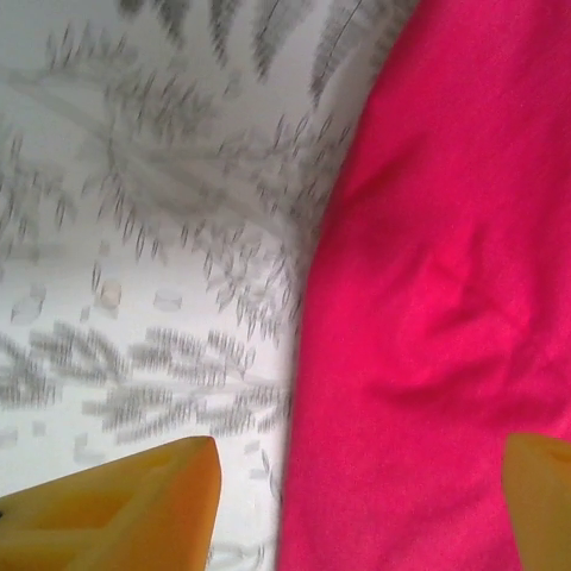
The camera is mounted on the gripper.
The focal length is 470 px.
> Are the gripper and the wrinkled red cloth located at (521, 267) aligned to within 2.6 centimeters? True or false?
false
